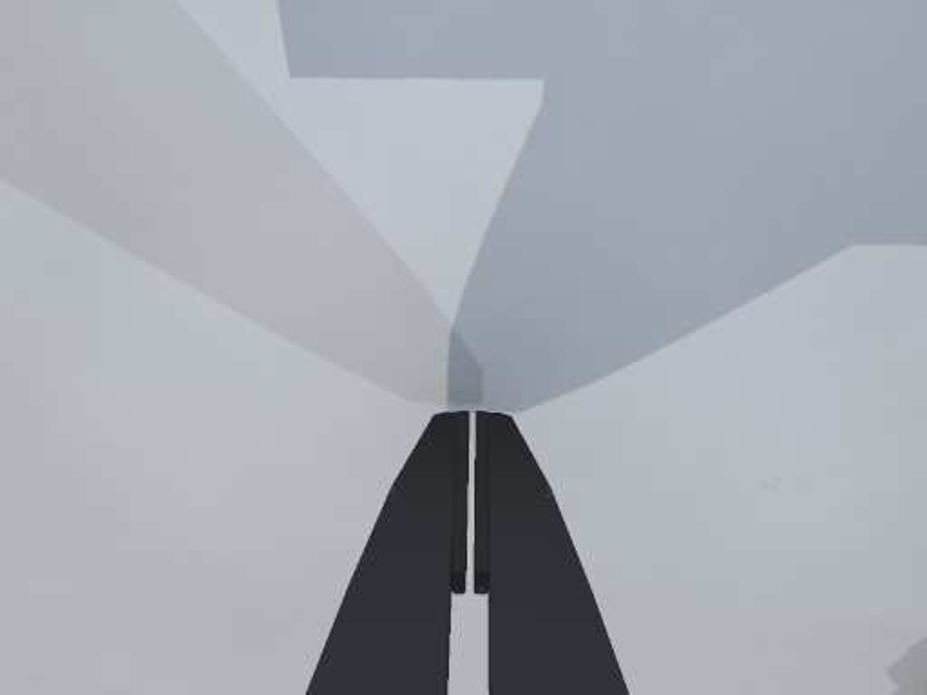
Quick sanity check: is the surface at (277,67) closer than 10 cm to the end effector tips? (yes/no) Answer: Yes
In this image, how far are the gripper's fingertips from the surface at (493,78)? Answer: 5.3 cm
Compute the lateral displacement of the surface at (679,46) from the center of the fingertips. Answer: 2.3 cm to the right
